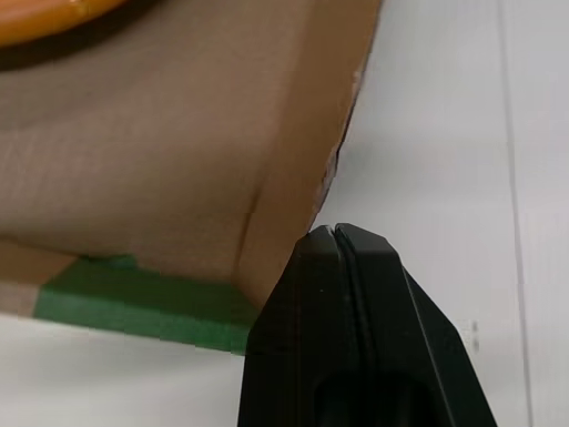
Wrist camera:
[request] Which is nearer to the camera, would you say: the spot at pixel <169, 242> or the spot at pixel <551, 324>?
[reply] the spot at pixel <169, 242>
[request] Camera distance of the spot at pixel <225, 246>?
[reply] 14.2 cm
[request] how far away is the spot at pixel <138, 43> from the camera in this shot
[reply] 13.6 cm
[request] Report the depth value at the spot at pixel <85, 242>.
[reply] 13.1 cm
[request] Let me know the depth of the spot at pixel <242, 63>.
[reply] 14.5 cm
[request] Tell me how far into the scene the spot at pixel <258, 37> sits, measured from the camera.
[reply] 14.6 cm
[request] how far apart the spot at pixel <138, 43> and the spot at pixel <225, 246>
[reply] 7.0 cm
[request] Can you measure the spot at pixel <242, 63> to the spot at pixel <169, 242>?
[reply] 6.3 cm
